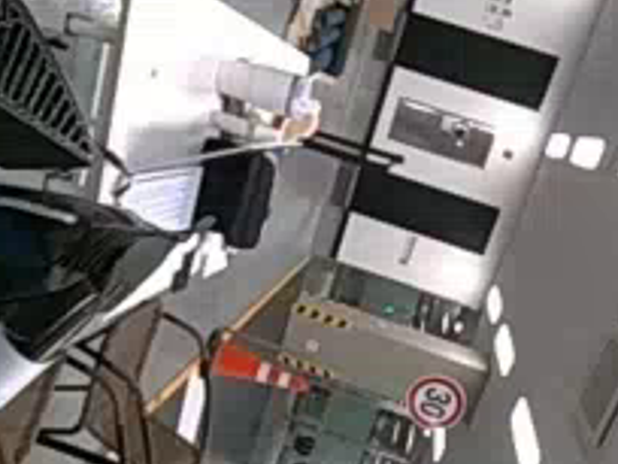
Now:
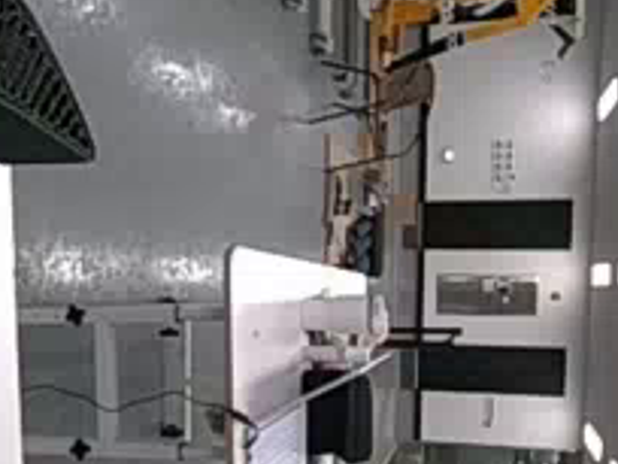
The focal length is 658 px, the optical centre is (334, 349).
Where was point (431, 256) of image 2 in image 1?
[400, 74]
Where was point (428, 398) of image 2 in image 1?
[355, 221]
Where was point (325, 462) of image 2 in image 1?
[212, 242]
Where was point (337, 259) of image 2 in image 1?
[297, 41]
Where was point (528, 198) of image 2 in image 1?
[517, 43]
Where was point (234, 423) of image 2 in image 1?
[106, 164]
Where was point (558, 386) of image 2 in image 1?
[481, 244]
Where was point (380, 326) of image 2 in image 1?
[302, 112]
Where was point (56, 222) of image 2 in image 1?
out of view
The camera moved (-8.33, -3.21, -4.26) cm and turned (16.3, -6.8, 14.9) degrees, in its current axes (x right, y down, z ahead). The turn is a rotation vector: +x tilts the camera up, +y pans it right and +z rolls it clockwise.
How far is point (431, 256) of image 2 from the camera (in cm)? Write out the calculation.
Match in image 1: (400, 74)
Lens distortion: small
With the camera's turn undone = (400, 74) rotated by (-16.3, 6.8, -14.9) degrees = (426, 255)
Shift in x = 426 − 431 = -5 px, too small to triangulate
Estimated depth ≈ 962.3 cm
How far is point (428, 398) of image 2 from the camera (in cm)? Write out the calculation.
Match in image 1: (355, 221)
Lens distortion: small
With the camera's turn undone = (355, 221) rotated by (-16.3, 6.8, -14.9) degrees = (423, 397)
Shift in x = 423 − 428 = -5 px, too small to triangulate
Estimated depth ≈ 993.9 cm
